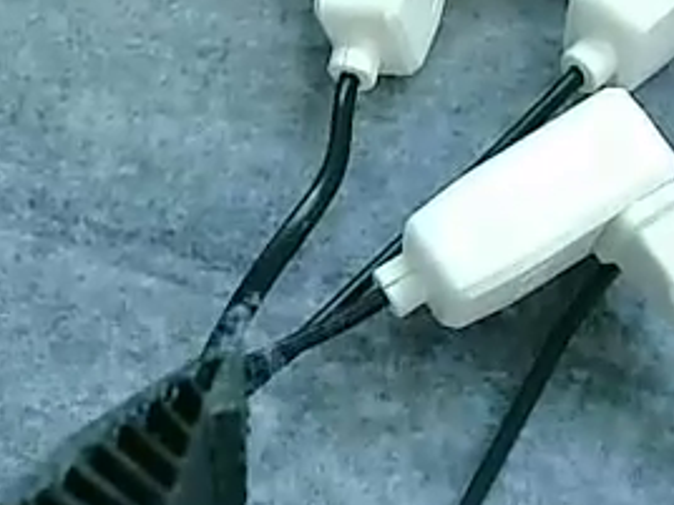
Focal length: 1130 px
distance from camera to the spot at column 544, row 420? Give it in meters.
Close to 0.224 meters.
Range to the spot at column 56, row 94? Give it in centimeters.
About 25.5 centimeters.
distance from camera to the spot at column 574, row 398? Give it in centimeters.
Close to 22.5 centimeters.
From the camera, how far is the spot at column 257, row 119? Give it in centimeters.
About 25.1 centimeters.
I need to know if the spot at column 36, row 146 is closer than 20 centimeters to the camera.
No.
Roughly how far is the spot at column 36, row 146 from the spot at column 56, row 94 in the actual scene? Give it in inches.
My estimate is 0.5 inches.
